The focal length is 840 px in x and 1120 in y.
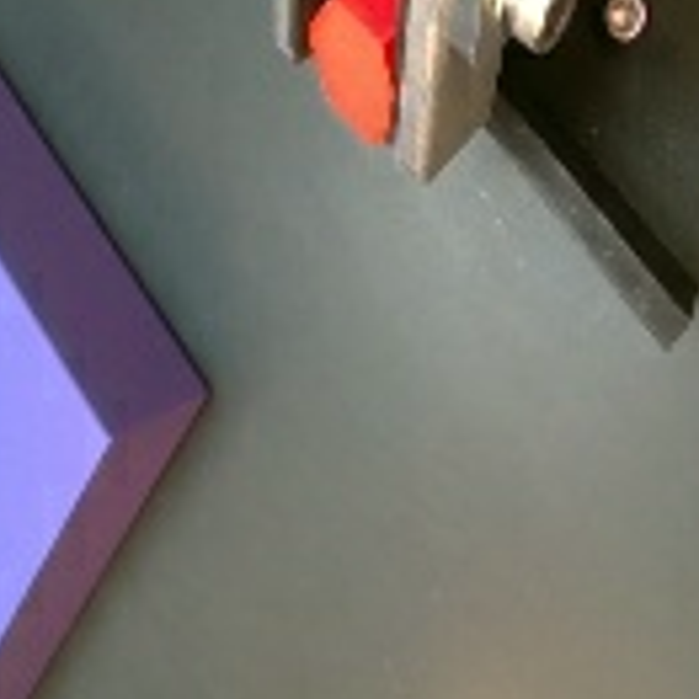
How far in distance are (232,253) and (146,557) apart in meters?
0.092

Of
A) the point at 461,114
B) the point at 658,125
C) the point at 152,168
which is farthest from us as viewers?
the point at 152,168

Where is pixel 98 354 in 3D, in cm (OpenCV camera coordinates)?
(-7.6, 0.1, 25.1)

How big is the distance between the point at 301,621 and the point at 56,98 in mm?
164

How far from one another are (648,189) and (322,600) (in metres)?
0.139

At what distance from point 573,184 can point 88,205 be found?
0.606 ft

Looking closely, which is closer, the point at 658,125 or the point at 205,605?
the point at 658,125

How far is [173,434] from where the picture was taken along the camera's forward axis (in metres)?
0.275

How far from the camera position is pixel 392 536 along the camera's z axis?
26.3 centimetres

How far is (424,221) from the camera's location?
24.5cm

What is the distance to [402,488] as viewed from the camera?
259mm

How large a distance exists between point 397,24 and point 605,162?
99 mm

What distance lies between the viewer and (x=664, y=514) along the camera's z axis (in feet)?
0.749

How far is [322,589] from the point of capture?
0.904 feet

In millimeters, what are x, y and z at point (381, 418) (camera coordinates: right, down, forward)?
(10, 15, 259)

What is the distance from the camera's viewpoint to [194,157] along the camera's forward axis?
10.82 inches

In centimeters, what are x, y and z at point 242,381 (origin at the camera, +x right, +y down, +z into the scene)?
(-3.5, 0.8, 27.8)

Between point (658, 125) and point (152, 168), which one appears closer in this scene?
point (658, 125)

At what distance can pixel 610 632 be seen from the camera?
0.239m

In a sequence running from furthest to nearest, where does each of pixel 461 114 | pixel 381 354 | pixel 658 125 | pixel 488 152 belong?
1. pixel 381 354
2. pixel 488 152
3. pixel 658 125
4. pixel 461 114

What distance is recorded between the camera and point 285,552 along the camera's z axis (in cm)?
28.0

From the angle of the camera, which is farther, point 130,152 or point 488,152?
point 130,152

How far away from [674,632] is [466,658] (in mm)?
60
